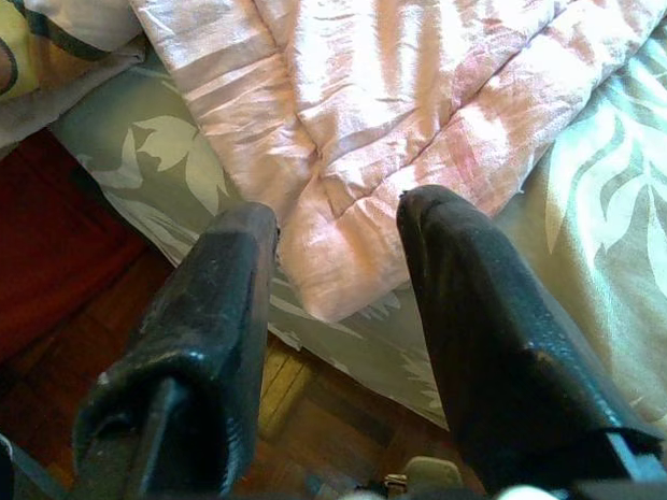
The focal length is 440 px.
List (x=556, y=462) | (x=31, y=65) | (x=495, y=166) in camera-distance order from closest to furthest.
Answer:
(x=556, y=462), (x=495, y=166), (x=31, y=65)

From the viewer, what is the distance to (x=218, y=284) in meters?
0.063

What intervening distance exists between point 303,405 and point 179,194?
0.398 metres

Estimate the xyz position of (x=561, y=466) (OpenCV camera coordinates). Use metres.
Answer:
(0.034, 0.033, 0.064)

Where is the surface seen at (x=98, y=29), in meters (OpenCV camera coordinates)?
(-0.121, -0.114, 0.217)

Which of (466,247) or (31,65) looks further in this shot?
(31,65)

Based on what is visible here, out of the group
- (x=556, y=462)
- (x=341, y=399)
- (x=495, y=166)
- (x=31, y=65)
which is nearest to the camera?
(x=556, y=462)

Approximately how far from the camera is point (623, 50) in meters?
0.196

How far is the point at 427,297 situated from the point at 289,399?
541 mm

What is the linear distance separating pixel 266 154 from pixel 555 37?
0.149 meters

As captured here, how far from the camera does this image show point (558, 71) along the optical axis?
190 mm

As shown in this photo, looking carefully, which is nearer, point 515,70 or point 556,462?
point 556,462

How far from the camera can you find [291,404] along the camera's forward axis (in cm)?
57.9

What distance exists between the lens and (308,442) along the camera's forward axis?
557 mm

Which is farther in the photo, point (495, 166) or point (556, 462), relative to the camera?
point (495, 166)

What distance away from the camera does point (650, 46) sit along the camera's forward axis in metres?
0.217

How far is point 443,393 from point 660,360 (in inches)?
6.21

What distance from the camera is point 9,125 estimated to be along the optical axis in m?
0.263

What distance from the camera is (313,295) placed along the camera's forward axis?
204 millimetres

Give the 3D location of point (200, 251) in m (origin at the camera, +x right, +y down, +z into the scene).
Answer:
(-0.022, 0.000, 0.070)

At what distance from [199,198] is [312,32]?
0.116 metres

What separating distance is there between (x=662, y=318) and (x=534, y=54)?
0.429 feet

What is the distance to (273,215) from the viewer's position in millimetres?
101
